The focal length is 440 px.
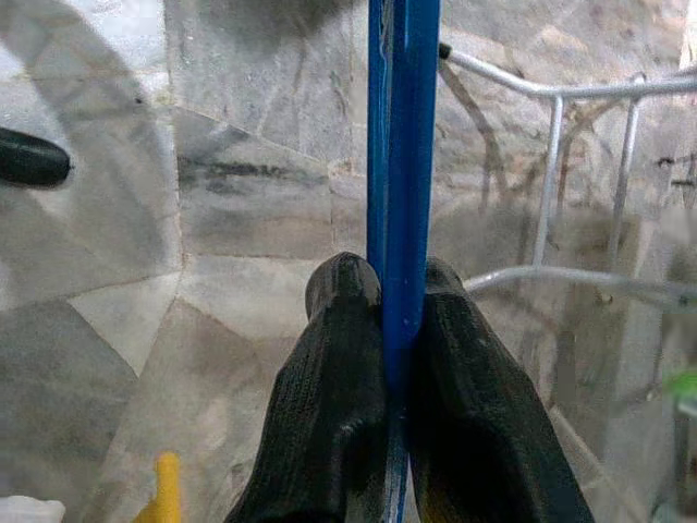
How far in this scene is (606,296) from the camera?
1134mm

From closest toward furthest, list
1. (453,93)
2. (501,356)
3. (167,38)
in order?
(501,356) → (167,38) → (453,93)

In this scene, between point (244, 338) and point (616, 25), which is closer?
point (244, 338)

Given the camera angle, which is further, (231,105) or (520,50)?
(520,50)

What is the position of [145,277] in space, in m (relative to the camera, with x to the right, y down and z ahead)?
(-0.317, 0.033, 0.703)

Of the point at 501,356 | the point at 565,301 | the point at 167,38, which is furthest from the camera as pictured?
the point at 565,301

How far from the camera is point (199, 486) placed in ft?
2.652

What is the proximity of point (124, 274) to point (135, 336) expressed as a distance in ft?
0.341

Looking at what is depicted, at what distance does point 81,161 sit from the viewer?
0.638 meters

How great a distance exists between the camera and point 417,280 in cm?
6.5

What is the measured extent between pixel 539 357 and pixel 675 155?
64.5cm

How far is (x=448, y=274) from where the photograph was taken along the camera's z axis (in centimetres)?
8.1

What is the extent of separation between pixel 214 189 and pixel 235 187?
0.035 metres

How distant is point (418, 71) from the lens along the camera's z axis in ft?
0.194

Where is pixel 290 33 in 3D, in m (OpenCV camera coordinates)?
(-0.092, -0.363, 0.724)

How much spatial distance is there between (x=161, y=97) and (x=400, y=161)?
0.703 metres

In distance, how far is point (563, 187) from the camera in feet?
3.330

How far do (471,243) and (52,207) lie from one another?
0.744 metres

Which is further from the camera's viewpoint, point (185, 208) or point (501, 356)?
point (185, 208)

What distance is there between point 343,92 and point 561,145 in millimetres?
534

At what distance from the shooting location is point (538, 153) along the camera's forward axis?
3.183 feet

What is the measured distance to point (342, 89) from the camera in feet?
2.536

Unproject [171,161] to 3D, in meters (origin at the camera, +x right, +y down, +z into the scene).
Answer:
(-0.269, -0.145, 0.685)
